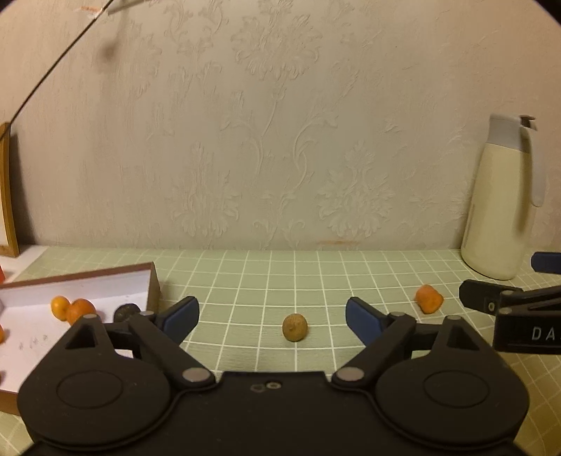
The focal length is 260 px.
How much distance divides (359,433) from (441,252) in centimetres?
48.0

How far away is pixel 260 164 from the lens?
16.20 inches

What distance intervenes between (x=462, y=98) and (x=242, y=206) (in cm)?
45.7

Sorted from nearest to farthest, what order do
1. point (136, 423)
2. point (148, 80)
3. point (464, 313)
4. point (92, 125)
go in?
1. point (136, 423)
2. point (464, 313)
3. point (148, 80)
4. point (92, 125)

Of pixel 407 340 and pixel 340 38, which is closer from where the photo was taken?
pixel 407 340

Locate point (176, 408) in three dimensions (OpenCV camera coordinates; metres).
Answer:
(-0.023, 0.039, 0.047)

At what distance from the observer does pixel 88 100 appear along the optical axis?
0.358 m

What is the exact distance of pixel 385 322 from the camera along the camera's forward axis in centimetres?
10.3

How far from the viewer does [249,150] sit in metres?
0.403

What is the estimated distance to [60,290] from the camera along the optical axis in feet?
0.920

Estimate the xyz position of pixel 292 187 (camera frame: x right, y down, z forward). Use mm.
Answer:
(27, -82, 425)

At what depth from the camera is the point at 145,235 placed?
0.470 m

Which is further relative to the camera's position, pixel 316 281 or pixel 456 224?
pixel 456 224

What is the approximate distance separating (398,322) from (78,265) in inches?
19.87

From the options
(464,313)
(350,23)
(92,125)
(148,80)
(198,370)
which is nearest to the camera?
(198,370)

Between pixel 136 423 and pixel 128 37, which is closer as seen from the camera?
pixel 136 423

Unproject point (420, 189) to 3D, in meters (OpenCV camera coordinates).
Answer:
(0.259, -0.087, 0.411)

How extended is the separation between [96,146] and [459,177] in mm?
697

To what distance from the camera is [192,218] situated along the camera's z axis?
453 millimetres

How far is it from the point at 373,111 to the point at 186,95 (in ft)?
1.005

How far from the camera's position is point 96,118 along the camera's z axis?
14.73 inches

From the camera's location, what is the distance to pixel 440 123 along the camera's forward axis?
0.359 m

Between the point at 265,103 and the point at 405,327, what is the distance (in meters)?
0.380
